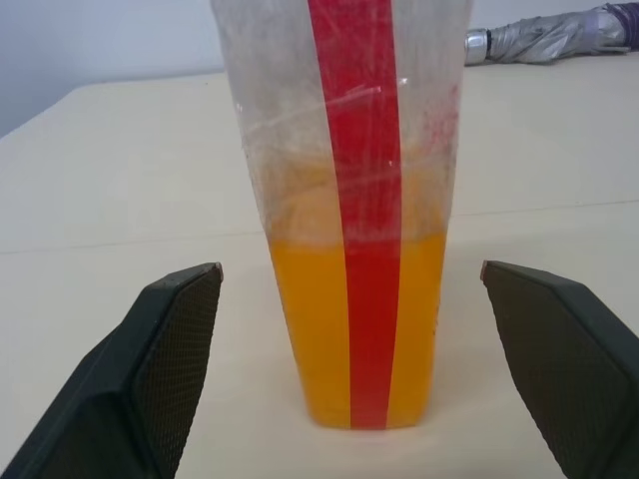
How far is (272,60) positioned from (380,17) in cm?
2.2

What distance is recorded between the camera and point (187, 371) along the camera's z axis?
0.247 ft

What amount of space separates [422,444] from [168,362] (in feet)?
0.322

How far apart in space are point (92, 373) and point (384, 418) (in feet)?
0.321

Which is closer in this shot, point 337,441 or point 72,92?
point 337,441

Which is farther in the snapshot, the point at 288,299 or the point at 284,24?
the point at 288,299

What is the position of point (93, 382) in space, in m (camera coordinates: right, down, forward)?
(-0.033, 0.021, 0.057)

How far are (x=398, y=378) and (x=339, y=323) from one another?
0.030m

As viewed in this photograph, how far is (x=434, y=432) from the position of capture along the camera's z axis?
13.1 centimetres

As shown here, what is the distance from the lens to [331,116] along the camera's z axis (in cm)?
7.7

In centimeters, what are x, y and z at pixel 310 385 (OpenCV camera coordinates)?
(-0.3, 4.6, 12.2)

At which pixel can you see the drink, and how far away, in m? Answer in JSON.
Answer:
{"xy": [359, 329], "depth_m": 0.103}

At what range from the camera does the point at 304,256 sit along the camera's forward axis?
0.305ft

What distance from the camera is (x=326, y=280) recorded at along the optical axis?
3.75 inches

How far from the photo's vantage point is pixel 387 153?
7.9 cm

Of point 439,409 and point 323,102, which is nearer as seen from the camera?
point 323,102

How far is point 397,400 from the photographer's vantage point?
12.3 centimetres

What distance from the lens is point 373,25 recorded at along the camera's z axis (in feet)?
0.235
